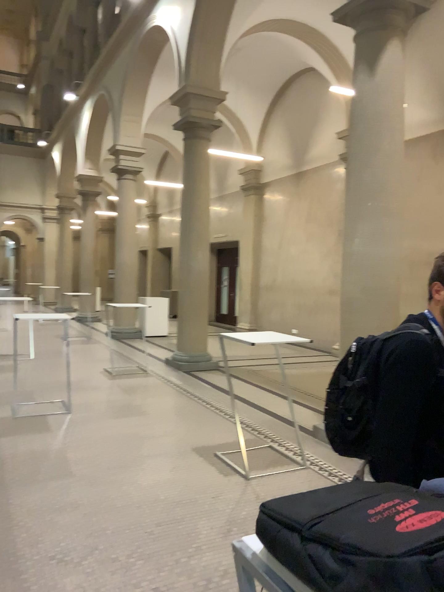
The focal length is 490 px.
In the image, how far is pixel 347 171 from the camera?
465 cm

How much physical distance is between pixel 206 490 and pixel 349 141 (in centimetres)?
332

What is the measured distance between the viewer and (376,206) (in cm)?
455

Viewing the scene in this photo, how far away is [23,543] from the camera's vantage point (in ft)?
9.47

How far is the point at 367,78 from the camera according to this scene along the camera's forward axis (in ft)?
15.0

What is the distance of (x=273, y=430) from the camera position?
474cm

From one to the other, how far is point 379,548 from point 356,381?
1085 millimetres

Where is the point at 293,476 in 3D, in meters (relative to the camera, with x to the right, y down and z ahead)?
(0.58, 1.49, 3.93)

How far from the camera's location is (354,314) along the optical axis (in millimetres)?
4625

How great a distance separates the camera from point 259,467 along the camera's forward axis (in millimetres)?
4109

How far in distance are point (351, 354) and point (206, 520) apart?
2003 mm

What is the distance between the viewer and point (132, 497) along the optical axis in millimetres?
3510

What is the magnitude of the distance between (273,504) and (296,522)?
0.30 ft

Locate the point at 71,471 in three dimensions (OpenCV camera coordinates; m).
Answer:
(-1.18, 1.44, 3.90)

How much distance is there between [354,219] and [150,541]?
3.18m

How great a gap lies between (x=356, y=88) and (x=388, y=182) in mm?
950

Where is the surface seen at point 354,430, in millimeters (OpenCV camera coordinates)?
(464, 491, 1723)

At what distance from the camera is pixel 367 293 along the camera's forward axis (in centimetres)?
459
